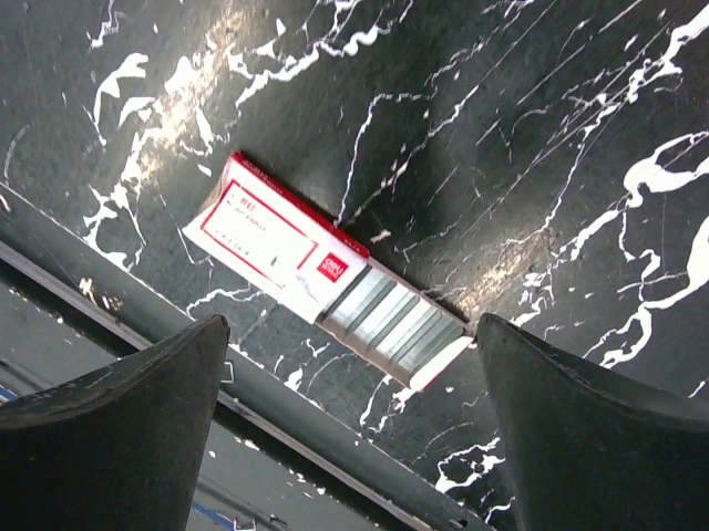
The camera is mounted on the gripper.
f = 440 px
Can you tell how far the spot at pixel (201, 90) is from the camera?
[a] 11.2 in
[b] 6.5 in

b

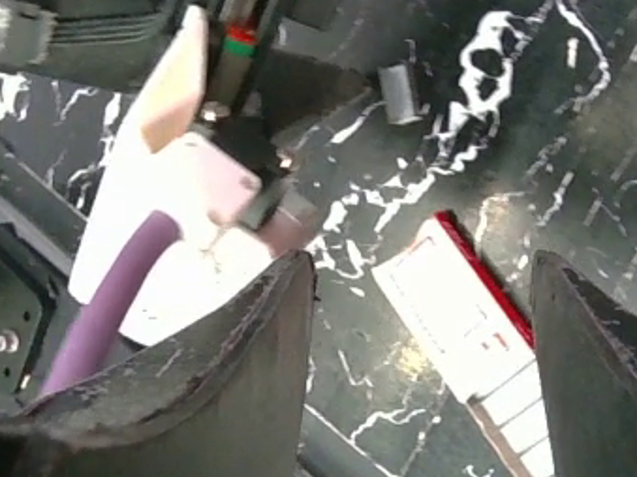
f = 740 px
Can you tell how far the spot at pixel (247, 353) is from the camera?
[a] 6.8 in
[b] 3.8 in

b

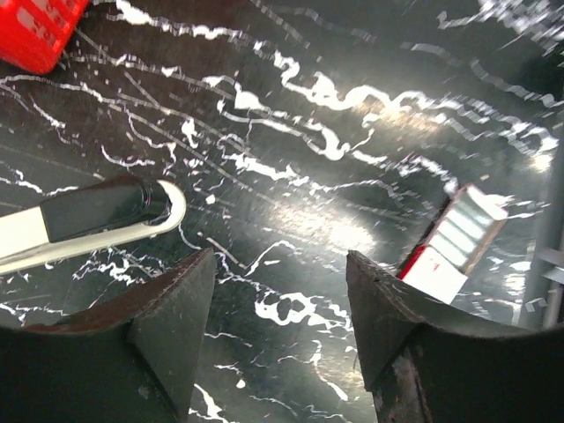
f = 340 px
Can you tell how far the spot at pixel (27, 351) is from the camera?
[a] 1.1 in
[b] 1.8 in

b

